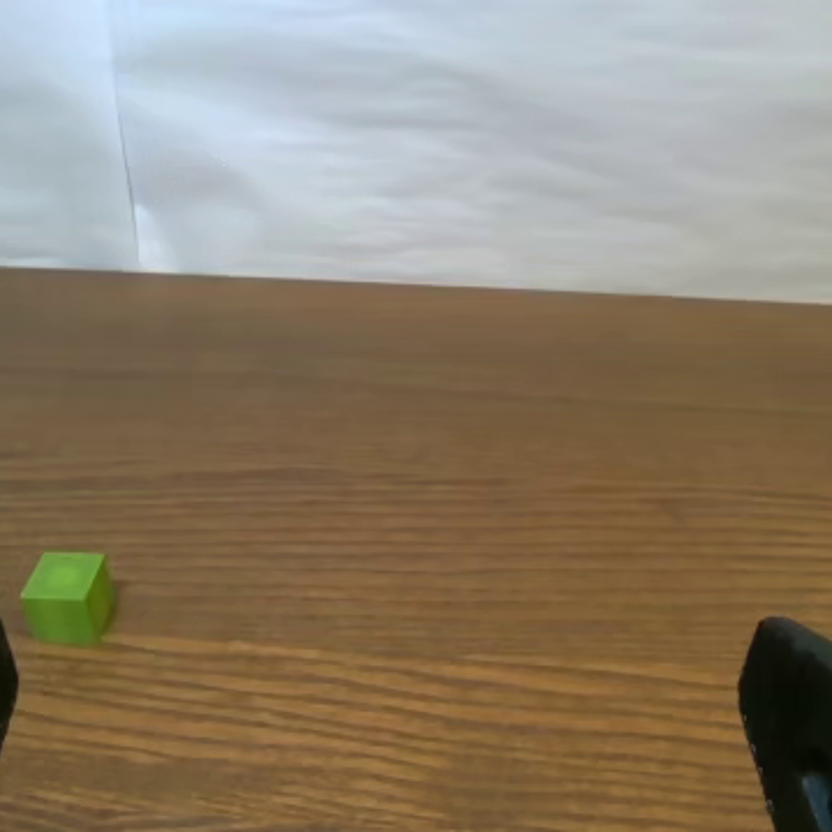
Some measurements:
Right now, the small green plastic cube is 237 mm from the gripper tips.
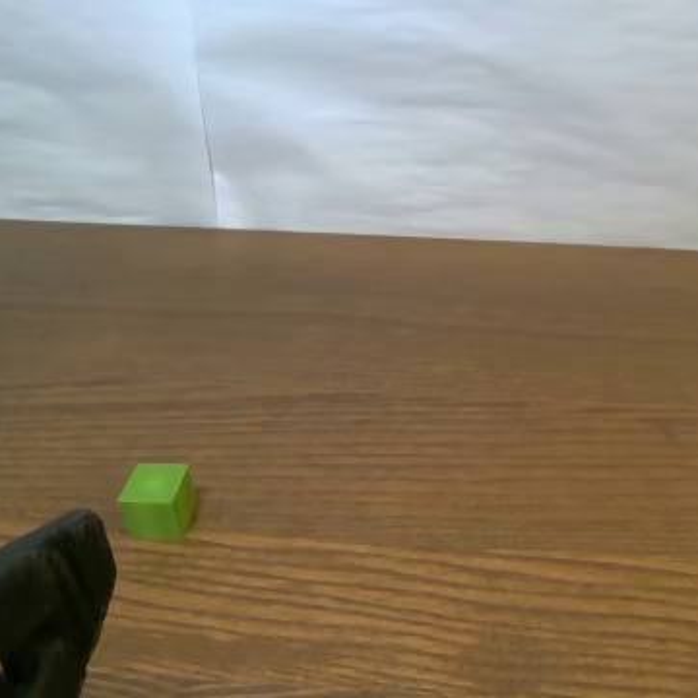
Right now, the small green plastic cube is 236 mm from the gripper tips.
